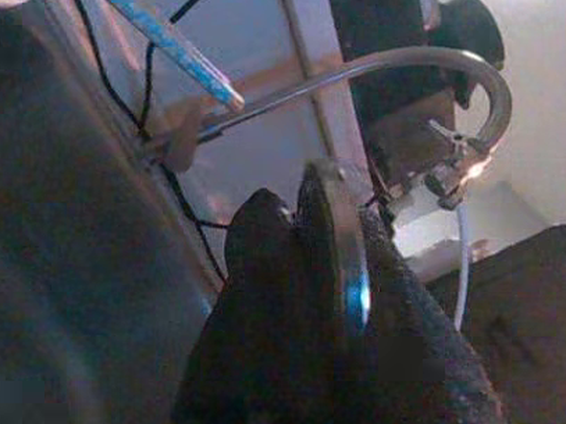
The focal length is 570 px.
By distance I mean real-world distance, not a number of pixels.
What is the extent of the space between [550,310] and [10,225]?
1.878 ft

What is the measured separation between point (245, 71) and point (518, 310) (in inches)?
16.04

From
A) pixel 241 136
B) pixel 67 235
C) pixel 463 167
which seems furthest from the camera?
pixel 241 136

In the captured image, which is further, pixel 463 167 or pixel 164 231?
pixel 164 231

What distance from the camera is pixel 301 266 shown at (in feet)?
0.242

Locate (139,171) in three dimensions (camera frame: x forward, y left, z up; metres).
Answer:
(0.534, 0.140, 0.039)

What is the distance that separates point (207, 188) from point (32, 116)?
0.267 meters

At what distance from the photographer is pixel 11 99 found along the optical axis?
0.410 meters

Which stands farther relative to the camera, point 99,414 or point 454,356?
point 99,414

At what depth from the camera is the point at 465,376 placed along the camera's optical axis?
2.49 inches

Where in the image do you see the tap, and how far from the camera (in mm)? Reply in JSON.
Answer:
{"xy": [416, 57], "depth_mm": 533}

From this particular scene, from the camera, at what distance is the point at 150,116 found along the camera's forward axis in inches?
22.13

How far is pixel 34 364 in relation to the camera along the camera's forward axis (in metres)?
0.541

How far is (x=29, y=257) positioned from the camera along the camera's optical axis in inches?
20.15

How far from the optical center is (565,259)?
0.682m

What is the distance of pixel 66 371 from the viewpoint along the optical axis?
0.579 metres

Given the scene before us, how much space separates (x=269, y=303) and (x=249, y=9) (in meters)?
0.503

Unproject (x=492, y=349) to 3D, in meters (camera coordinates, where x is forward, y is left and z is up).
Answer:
(0.636, -0.229, -0.151)
